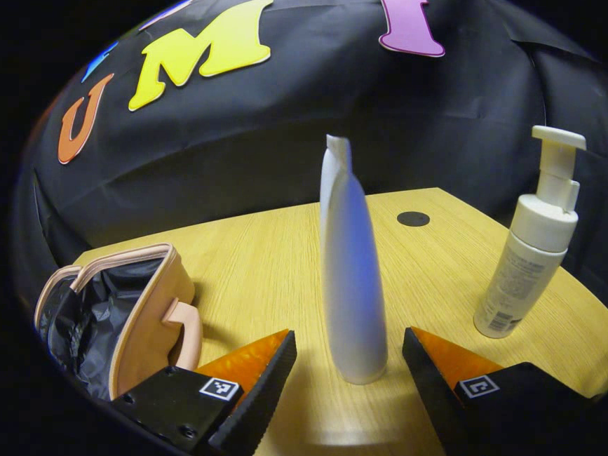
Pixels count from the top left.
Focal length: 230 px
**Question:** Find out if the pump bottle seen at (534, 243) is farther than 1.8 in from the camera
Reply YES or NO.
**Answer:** YES

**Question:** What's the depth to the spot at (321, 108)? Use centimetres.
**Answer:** 33.2 cm

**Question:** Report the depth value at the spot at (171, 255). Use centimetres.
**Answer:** 19.0 cm

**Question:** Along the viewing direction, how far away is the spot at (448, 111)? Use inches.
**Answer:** 12.4 in

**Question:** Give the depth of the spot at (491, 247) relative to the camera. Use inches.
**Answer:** 8.0 in

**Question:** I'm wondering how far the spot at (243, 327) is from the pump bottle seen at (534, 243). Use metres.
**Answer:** 0.234 m

